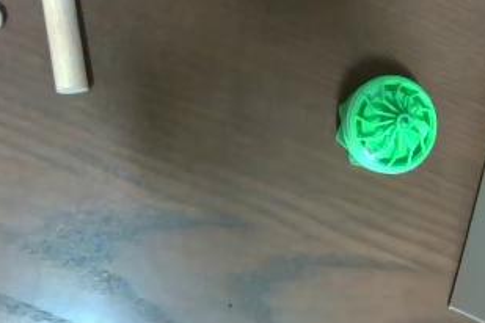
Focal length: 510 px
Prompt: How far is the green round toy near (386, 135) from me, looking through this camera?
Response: 26.4 centimeters

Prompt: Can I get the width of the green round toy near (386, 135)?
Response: 5.3 centimeters

